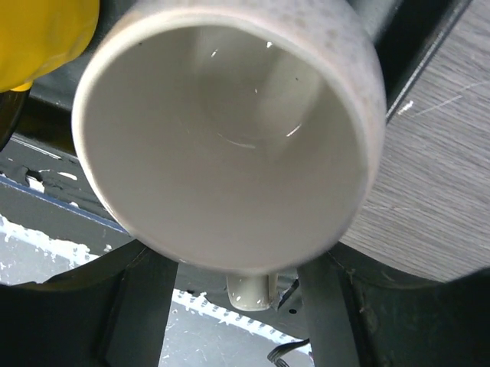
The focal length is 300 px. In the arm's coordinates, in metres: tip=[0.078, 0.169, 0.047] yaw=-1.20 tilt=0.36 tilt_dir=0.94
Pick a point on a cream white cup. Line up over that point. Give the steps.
Cream white cup: pixel (228, 116)
Where the gripper would land: (250, 181)
Offset right in the picture ≈ -0.007 m
Offset up in the picture ≈ 0.048 m
Picture right, in the arm's axes = (cos(yaw), sin(yaw)) = (cos(-1.20), sin(-1.20)) = (0.362, -0.932)
Picture up, in the arm's axes = (-sin(yaw), cos(yaw)) = (0.932, 0.362)
Move = offset right · picture right + offset up · picture up = -0.007 · (0.362, -0.932) + 0.048 · (0.932, 0.362) = (0.042, 0.024) m
New position = tip + move = (0.078, 0.169) + (0.042, 0.024) = (0.120, 0.193) m
Distance to move = √(0.042² + 0.024²) = 0.048 m
Lined up already (within 0.02 m)? 0.048 ≥ 0.02, so no
